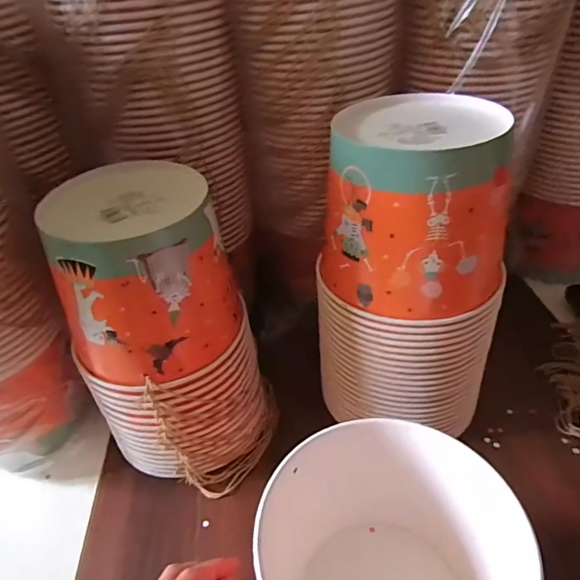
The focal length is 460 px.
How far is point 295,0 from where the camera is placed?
40.2 centimetres

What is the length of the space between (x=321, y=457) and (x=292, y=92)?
1.141 feet

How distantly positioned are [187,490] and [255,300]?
0.878ft

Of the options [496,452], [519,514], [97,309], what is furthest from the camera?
[496,452]

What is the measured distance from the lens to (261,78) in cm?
46.4

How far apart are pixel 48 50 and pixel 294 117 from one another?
254 mm

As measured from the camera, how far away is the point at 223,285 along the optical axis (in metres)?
0.41

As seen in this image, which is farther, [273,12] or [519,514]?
[273,12]

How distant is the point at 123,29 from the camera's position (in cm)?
40.3

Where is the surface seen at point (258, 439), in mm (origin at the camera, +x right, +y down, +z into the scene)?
(-34, 161, 495)

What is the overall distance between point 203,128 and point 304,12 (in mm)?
155

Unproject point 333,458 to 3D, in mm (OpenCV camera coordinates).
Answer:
(32, 124, 340)

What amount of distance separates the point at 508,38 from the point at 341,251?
264 mm

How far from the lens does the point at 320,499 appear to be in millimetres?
345

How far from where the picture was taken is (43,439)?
470 millimetres

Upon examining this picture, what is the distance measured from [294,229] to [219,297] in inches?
7.41

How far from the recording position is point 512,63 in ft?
1.45

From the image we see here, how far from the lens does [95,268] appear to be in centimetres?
32.5

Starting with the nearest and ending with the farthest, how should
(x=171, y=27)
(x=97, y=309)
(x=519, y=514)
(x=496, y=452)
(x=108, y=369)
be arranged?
(x=519, y=514) < (x=97, y=309) < (x=108, y=369) < (x=171, y=27) < (x=496, y=452)

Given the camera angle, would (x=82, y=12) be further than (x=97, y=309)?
Yes

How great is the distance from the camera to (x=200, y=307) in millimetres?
391

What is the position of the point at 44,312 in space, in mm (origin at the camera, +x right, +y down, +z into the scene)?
(-233, 22, 438)

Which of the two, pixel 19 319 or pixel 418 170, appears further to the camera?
pixel 19 319
